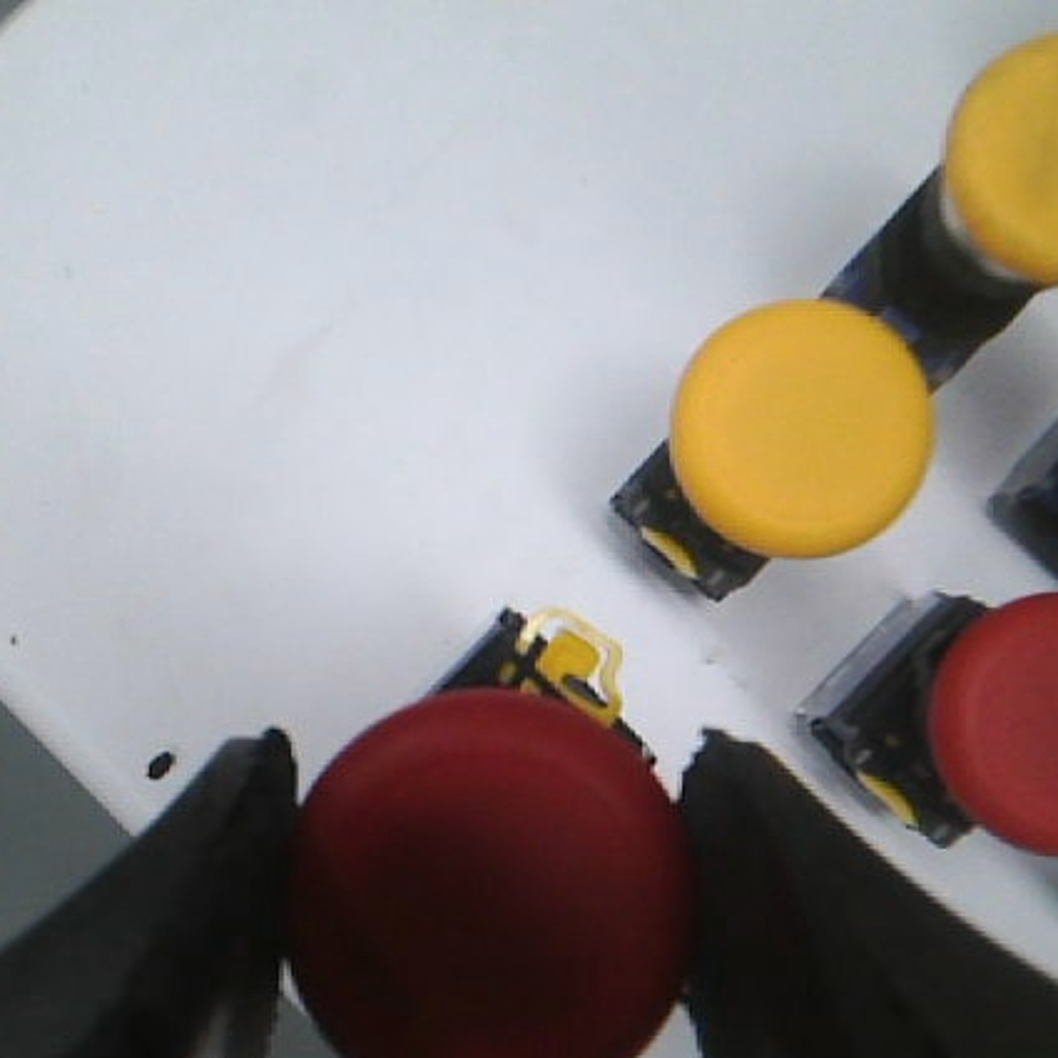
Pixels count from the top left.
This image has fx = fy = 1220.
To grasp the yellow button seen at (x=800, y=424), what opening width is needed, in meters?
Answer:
Roughly 0.038 m.
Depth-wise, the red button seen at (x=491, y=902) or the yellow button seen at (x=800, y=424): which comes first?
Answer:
I'd say the red button.
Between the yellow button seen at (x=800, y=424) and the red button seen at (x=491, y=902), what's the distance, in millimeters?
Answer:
Roughly 96 mm.
